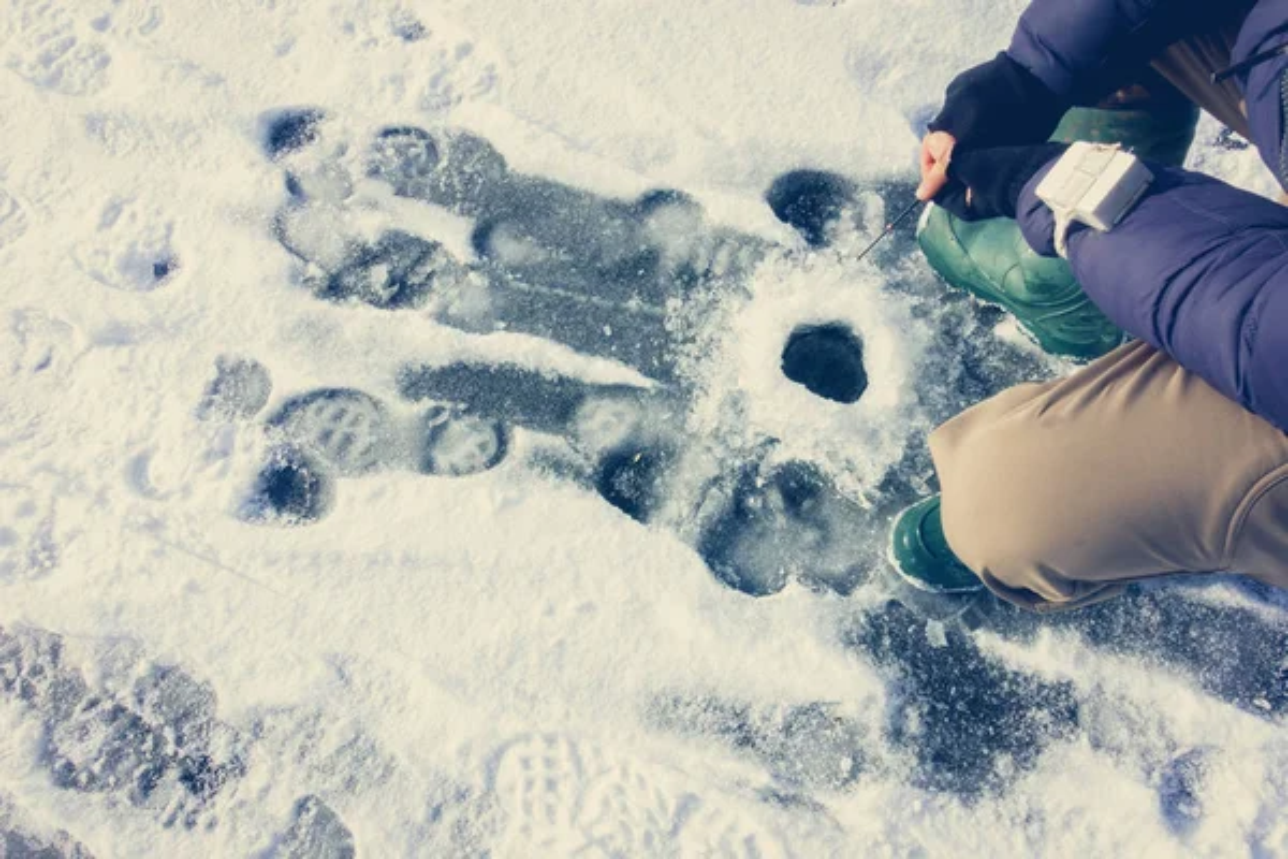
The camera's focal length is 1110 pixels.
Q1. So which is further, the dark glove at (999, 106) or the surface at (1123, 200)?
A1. The dark glove at (999, 106)

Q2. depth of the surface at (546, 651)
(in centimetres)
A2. 137.4 cm

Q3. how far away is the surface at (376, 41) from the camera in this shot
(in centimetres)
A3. 159.7 cm

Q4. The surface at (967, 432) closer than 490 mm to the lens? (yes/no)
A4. No

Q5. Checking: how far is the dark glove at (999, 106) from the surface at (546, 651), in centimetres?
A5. 82.6 cm

